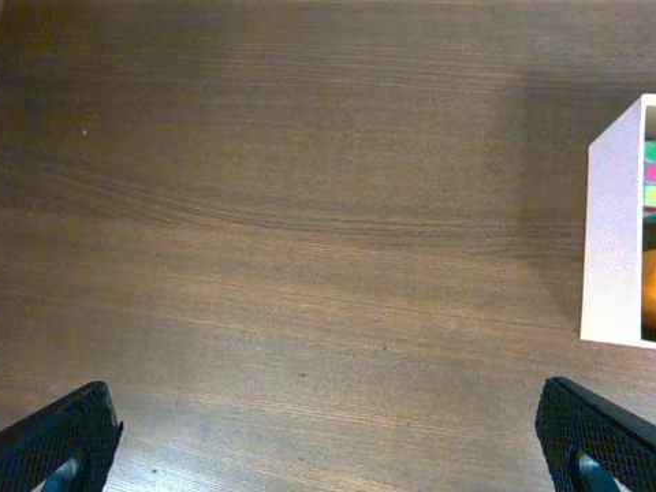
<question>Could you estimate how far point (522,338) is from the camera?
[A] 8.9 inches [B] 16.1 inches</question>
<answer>B</answer>
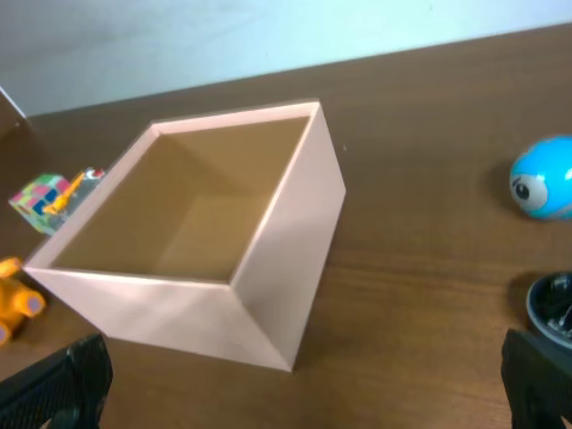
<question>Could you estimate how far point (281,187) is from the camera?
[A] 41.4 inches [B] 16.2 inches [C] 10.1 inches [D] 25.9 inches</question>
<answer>C</answer>
